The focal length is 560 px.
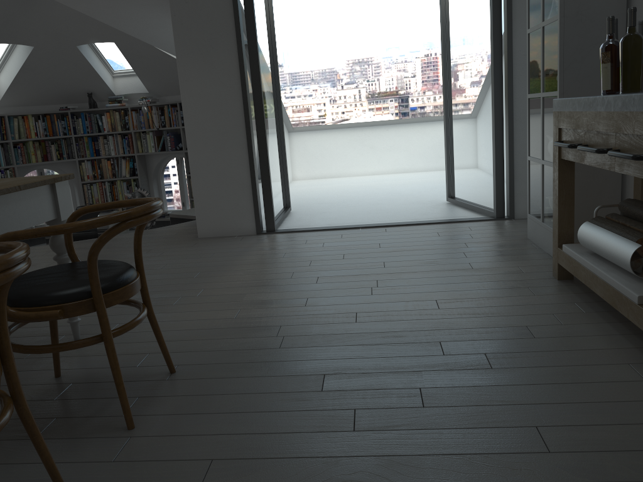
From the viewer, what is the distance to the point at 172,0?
452cm

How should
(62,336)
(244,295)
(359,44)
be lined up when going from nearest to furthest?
(62,336)
(244,295)
(359,44)

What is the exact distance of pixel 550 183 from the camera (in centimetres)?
1772

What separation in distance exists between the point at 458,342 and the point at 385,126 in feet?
21.1

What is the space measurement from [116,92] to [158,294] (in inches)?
271

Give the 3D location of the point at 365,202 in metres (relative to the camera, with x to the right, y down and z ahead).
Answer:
(0.48, -0.24, 6.09)

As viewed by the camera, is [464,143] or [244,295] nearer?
[244,295]

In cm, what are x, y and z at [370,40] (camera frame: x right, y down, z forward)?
(182, -678, 2051)

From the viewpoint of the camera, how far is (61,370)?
2.36 m

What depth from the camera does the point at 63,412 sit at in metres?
2.00

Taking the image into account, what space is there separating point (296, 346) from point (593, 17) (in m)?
2.41

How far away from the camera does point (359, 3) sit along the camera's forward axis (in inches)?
802

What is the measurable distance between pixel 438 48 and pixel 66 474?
787 inches

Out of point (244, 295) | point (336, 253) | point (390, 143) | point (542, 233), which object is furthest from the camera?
point (390, 143)

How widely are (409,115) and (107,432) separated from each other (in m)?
19.8

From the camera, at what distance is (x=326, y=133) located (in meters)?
8.52

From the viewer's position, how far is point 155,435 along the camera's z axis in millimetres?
1804

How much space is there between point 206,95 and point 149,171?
532cm

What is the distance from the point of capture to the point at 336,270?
3.55 meters

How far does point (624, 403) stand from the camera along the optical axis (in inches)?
69.8

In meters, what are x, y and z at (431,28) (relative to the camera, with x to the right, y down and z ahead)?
(3.90, -6.93, 19.70)

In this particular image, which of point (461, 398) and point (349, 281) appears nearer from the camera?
point (461, 398)

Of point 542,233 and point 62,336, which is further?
point 542,233
